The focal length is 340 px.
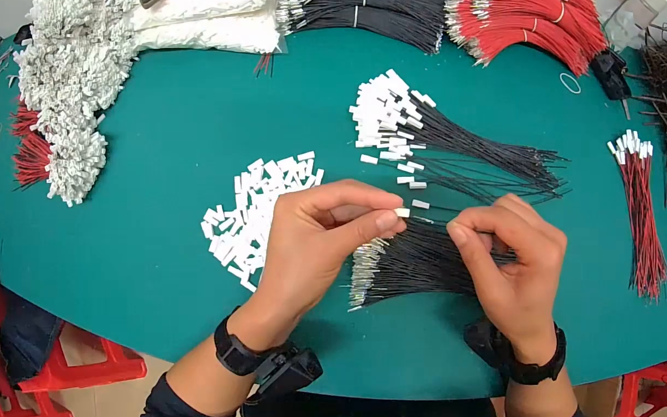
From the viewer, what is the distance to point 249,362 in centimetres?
26.0

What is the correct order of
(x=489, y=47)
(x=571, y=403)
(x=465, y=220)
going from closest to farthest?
(x=465, y=220), (x=571, y=403), (x=489, y=47)

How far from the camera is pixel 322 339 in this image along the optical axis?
0.350 meters

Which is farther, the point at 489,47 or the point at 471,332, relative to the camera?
the point at 489,47

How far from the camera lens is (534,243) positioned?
192 millimetres

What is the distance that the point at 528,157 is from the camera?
0.368m

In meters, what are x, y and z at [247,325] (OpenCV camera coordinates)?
(-0.069, 0.093, 0.251)

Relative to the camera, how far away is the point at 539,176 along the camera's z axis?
0.367m

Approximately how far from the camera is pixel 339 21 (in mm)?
412

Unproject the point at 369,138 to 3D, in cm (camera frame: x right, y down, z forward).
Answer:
(4.1, -8.0, 37.7)

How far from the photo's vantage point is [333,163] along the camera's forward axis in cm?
38.5

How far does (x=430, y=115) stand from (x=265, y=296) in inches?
10.89

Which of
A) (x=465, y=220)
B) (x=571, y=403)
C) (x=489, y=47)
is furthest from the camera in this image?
(x=489, y=47)

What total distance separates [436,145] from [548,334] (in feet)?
0.806

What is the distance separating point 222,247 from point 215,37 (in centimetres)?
28.0

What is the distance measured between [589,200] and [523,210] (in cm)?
26.0

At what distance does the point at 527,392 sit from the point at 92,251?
1.879 ft

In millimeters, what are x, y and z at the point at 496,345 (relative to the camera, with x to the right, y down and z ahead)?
(146, 126, 261)

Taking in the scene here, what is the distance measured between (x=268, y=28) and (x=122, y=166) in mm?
277

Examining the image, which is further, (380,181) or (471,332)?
(380,181)

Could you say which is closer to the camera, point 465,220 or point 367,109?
point 465,220

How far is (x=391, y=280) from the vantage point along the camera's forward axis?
335 mm

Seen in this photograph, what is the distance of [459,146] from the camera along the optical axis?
37.4 cm
